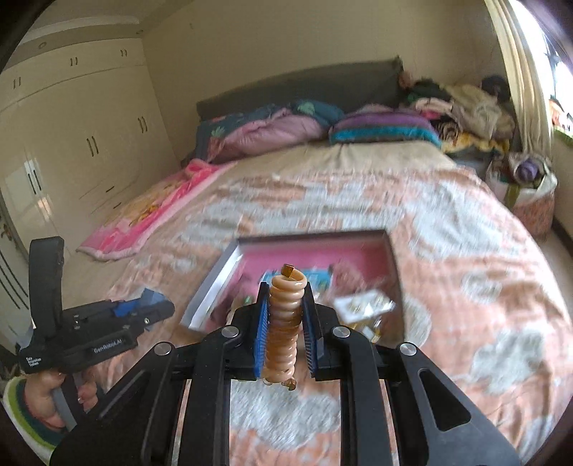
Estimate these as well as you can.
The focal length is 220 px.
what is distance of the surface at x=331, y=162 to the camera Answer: 0.880 m
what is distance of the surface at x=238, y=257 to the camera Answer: 0.448 m
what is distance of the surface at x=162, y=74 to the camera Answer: 1.971 m
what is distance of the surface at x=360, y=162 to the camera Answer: 0.811 m
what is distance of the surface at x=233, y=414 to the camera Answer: 0.193 m
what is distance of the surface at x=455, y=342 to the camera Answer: 0.188 m
